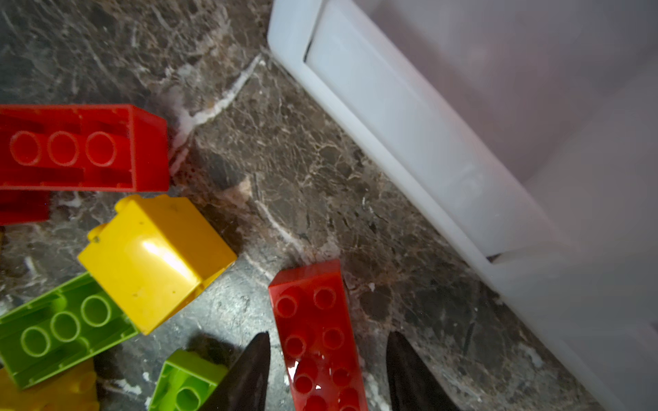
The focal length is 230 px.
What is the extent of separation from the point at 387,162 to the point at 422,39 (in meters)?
0.064

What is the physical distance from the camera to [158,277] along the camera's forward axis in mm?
86

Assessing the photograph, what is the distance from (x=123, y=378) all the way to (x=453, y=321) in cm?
17.6

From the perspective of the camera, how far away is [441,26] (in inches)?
4.00

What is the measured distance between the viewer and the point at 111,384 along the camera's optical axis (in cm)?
12.5

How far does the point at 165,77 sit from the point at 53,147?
0.052 metres

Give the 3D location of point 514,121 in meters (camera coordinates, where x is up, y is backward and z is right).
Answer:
(0.038, -0.104, 0.085)

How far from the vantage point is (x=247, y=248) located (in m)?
0.115

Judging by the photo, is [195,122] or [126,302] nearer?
[126,302]

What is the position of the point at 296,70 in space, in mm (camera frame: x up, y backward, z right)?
(45, -79, -10)

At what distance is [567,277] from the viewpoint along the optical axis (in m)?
0.066

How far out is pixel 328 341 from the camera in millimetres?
97

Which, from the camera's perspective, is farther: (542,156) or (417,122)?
(542,156)

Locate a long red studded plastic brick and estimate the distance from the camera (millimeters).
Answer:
(317, 341), 98 millimeters

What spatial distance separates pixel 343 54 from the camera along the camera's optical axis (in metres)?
0.067

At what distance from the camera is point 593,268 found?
0.061 meters

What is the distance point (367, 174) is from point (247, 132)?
6.0cm

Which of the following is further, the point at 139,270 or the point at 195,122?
the point at 195,122
